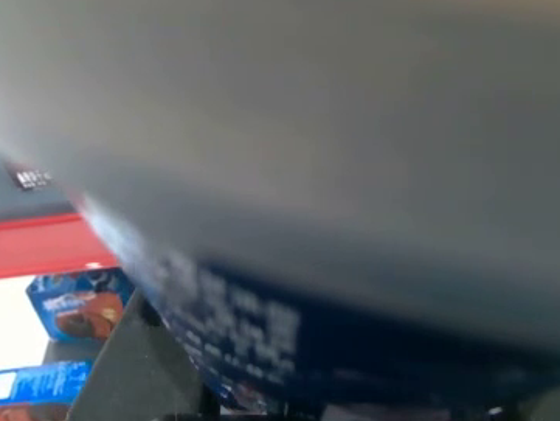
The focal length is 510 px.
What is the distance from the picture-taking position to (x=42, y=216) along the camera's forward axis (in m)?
0.33

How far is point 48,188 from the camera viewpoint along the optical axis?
0.34m

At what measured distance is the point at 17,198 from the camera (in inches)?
13.14

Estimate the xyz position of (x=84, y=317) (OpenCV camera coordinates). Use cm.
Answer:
(-23.8, 13.1, 63.0)

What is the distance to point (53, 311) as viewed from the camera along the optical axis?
62.4 centimetres

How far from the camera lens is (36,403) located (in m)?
0.57

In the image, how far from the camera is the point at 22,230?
12.79 inches

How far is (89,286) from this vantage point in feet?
1.99

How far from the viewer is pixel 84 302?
608mm

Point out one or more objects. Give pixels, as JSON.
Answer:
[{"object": "blurred blue pack", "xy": [252, 334]}]
